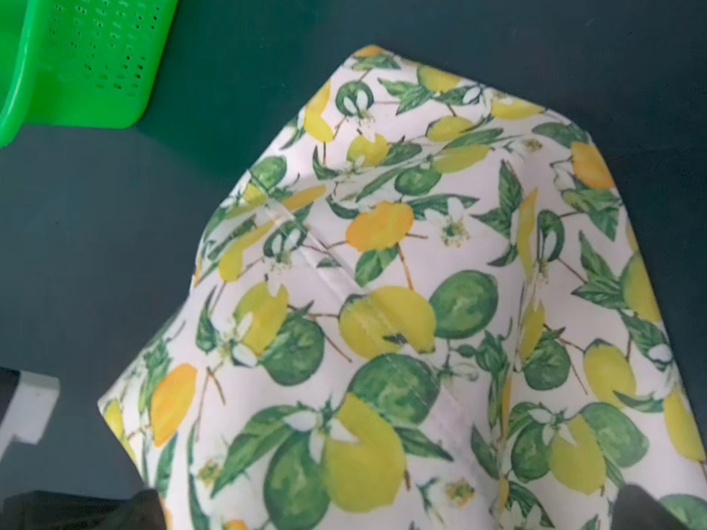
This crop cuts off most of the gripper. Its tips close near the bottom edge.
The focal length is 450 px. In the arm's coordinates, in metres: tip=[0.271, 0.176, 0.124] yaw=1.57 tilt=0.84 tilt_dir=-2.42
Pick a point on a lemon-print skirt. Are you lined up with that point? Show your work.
Lemon-print skirt: at (392, 410)
Where the gripper would land if it went straight down: (395, 504)
Offset right in the picture ≈ -0.004 m
Offset up in the picture ≈ 0.017 m
Picture right, in the arm's axes = (cos(yaw), sin(yaw)) = (cos(1.57), sin(1.57)) = (0.001, 1.000)
Picture up, in the arm's axes = (-sin(yaw), cos(yaw)) = (-1.000, 0.001)
Move = offset right * picture right + offset up * picture up = -0.004 * (0.001, 1.000) + 0.017 * (-1.000, 0.001) = (-0.017, -0.004) m
Target = tip + move = (0.271, 0.176) + (-0.017, -0.004) = (0.254, 0.172) m
Length of the move = sqrt((-0.017)^2 + (-0.004)^2) = 0.017 m
Lined up (within 0.02 m)? 0.017 < 0.02, so yes
